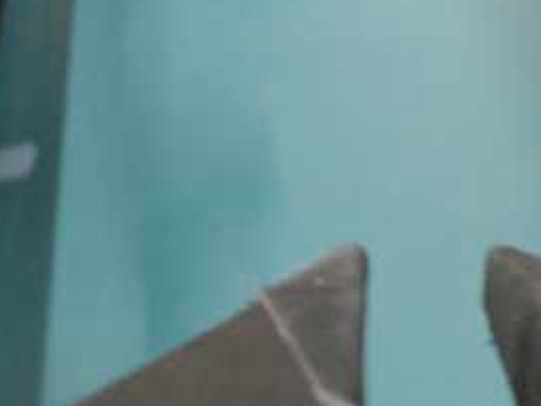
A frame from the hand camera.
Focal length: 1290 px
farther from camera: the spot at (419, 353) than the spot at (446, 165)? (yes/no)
No
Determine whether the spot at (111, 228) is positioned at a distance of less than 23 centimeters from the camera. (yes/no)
No
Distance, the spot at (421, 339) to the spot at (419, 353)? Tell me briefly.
The estimated distance from the spot at (419, 353) to the spot at (421, 339) is 0.6 centimeters.
